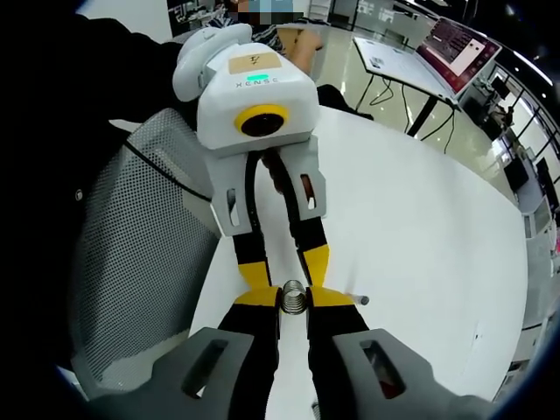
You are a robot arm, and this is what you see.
[request] Quick one: depth of the pin near <362, 300>?
[reply] 175mm.
[request] Quick one: depth of the spring near <296, 294>?
[reply] 105mm.
[request] Quick one: depth of the spot at <215, 306>?
[reply] 214mm.
[request] Quick one: depth of the spot at <269, 80>?
[reply] 66mm.
[request] Quick one: depth of the spot at <439, 214>?
[reply] 294mm.
[request] Quick one: depth of the spot at <349, 57>?
[reply] 2121mm.
[request] From the camera, how far is the spot at <150, 301>?
[reply] 176mm.
